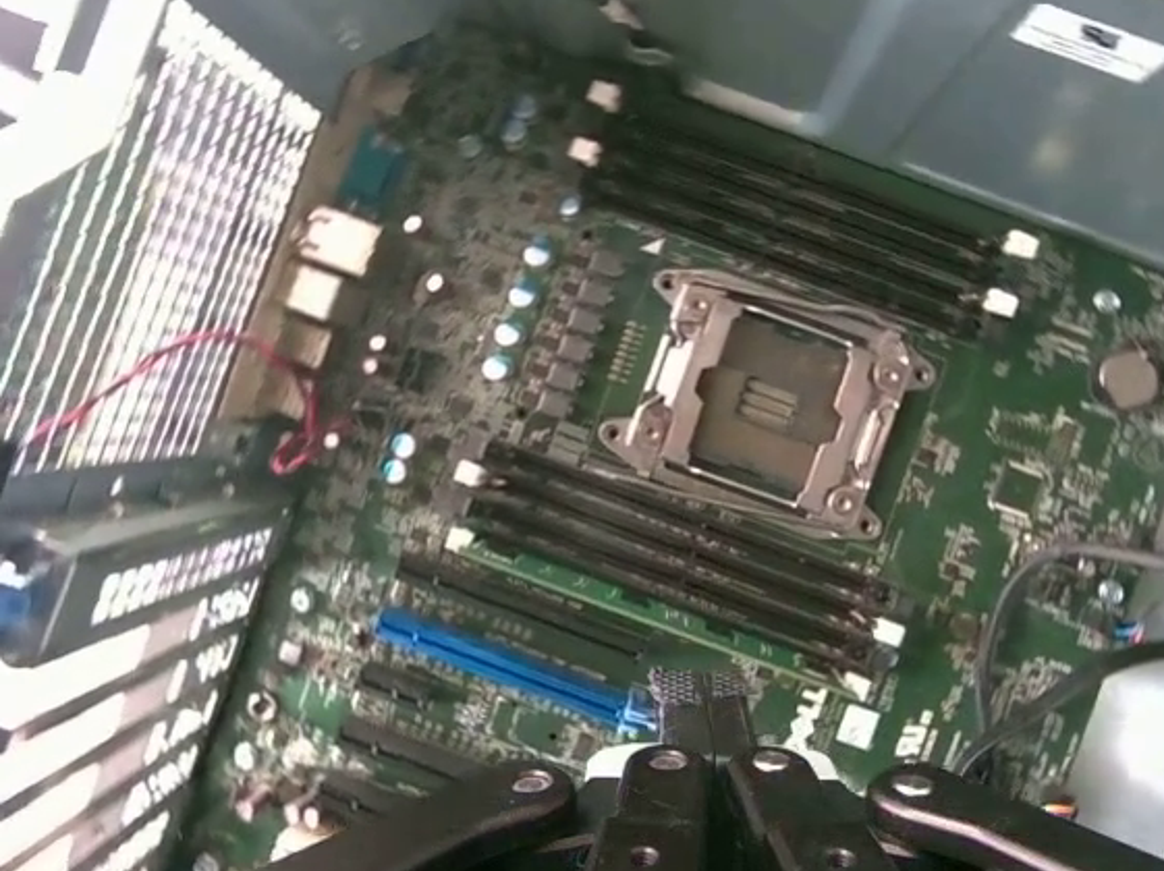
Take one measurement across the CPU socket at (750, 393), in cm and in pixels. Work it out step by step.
Real span ≈ 8.5 cm
Endpoints: (656, 361), (887, 441)
Span in the image = √((887 - 656)² + (441 - 361)²) = 244 px
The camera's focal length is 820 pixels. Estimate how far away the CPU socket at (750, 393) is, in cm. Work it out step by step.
Distance from the camera = focal length × real span / span in the image = 820 × 8.5 / 244 = 28.6 cm
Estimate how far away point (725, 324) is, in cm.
28.0
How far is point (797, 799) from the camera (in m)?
0.09
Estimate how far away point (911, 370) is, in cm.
28.4
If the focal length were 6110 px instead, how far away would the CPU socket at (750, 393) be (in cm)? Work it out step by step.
Distance from the camera = focal length × real span / span in the image = 6110 × 8.5 / 244 = 212.8 cm
